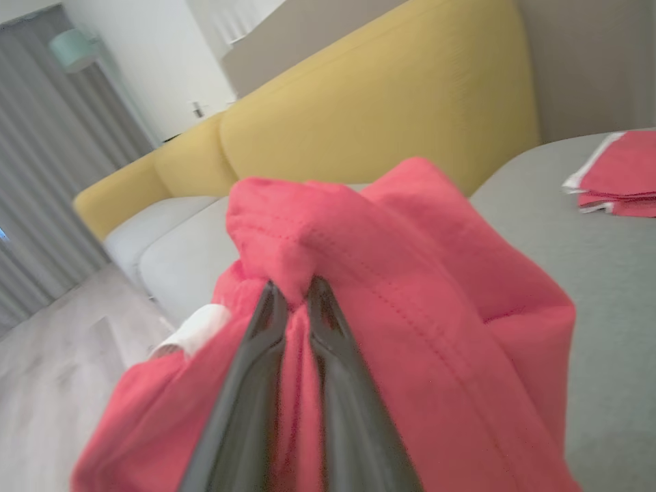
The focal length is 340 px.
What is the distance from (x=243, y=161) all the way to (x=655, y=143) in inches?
50.15

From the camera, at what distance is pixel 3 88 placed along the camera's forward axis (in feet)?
7.704

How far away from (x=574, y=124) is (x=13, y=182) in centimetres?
351.3

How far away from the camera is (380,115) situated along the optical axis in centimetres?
81.0

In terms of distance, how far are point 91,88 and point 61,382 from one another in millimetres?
2569

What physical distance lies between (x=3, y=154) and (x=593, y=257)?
3.564 m

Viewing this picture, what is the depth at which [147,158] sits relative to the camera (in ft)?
7.738

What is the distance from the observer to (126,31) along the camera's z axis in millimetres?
2053

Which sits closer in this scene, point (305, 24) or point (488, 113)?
point (488, 113)

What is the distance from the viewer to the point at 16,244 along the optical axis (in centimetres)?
246.5

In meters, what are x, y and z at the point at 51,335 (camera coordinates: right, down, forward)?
(-1.770, 0.575, 1.930)

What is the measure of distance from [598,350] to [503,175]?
1.362 ft

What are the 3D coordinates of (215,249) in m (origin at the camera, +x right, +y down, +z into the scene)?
(-0.302, 0.008, 0.879)

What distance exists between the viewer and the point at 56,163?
261.0 centimetres

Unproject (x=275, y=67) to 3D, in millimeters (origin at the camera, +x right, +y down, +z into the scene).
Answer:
(-220, -746, 1411)

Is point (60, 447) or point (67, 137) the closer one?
point (60, 447)

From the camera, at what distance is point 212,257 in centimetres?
83.8

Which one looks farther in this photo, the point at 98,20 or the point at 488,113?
the point at 98,20

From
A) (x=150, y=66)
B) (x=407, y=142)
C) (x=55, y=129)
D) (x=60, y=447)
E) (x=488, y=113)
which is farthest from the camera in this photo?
(x=55, y=129)

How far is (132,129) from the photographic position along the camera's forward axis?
9.747 feet

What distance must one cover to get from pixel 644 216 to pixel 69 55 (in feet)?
10.328

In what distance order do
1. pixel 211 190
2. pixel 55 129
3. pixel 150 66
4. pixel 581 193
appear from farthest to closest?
pixel 55 129, pixel 150 66, pixel 211 190, pixel 581 193

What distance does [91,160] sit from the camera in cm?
277.3
